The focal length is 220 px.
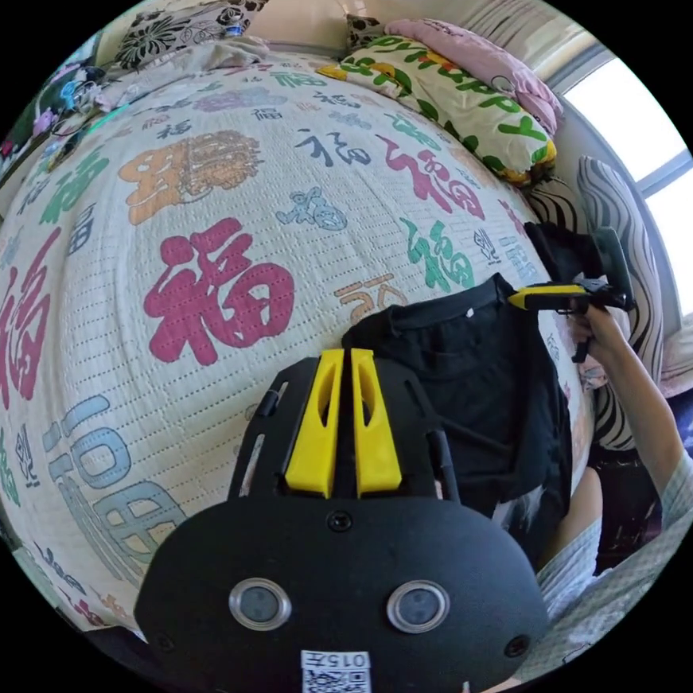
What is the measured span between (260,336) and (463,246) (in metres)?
0.357

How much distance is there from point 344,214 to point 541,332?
1.603 ft

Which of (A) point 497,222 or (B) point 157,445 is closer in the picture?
(B) point 157,445

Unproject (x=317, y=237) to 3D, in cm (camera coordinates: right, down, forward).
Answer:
(-3.5, -13.0, 24.8)

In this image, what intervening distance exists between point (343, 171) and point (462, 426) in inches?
16.17

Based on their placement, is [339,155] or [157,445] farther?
[339,155]

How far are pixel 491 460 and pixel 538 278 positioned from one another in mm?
526

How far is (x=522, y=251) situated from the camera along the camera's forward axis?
46.5 cm

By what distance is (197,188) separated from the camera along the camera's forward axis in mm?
212

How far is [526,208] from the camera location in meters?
0.672

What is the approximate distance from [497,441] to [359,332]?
25.9cm

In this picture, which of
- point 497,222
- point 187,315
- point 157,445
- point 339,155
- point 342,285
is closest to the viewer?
point 157,445

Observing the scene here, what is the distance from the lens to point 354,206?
279mm

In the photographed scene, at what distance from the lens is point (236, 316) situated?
0.200 m

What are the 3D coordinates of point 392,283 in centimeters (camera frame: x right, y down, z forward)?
(5.7, -7.7, 26.4)

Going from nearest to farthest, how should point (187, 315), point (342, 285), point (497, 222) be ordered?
point (187, 315) < point (342, 285) < point (497, 222)

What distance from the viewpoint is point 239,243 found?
216mm

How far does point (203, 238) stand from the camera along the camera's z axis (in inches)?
7.98

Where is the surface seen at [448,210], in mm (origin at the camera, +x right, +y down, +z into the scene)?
(195, -260, 355)

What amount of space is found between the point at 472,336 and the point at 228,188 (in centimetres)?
38.2

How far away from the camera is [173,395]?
161 mm

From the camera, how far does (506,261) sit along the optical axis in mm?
397

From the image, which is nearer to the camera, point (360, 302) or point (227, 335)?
point (227, 335)
